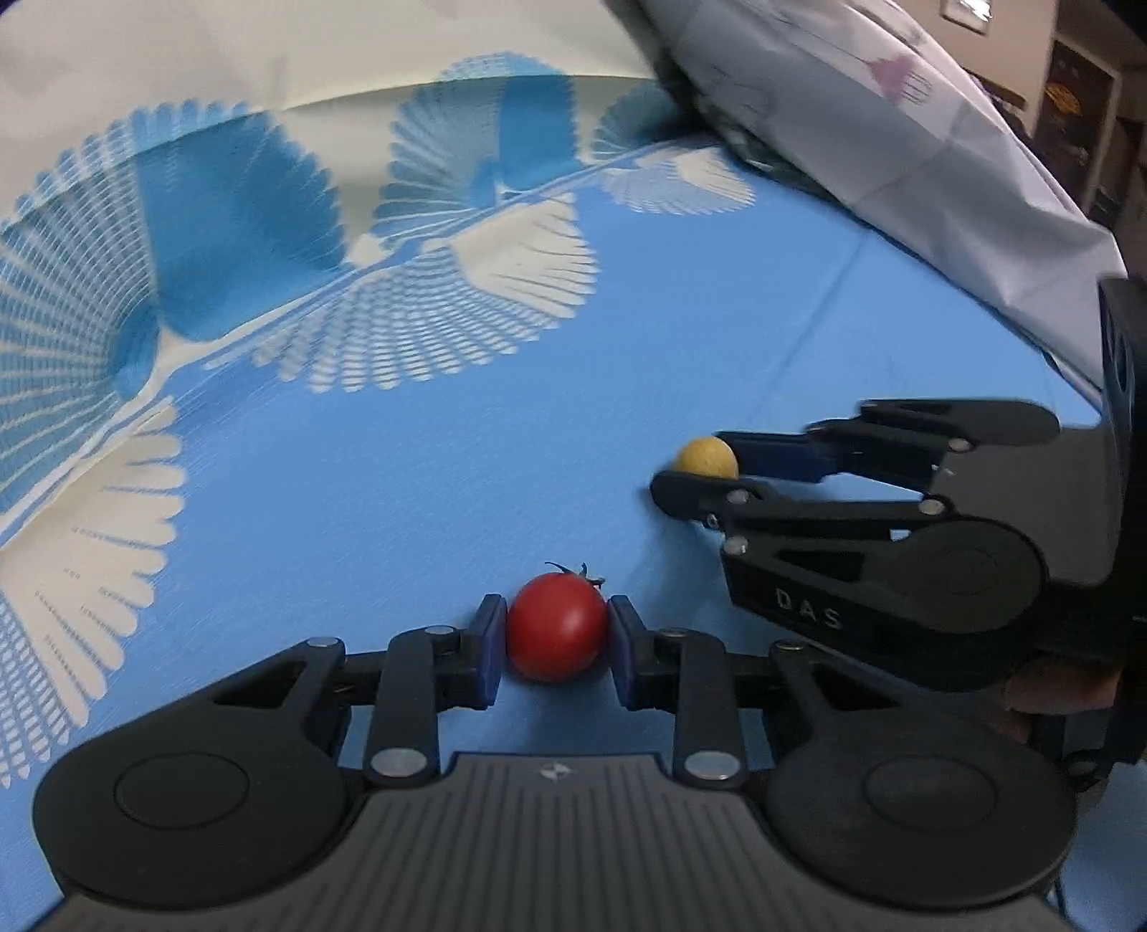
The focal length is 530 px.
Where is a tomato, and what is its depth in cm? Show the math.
Pixel: (559, 619)
Edge pixels: (553, 572), (560, 681)
Size in pixels = √((560 − 553)² + (681 − 572)²) = 109 px
Real size ≈ 3.1 cm
Depth = focal length × real size / size in pixels = 530 × 3.1 / 109 = 15.1 cm
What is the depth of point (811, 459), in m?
0.186
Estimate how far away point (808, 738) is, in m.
0.063
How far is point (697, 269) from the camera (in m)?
0.340
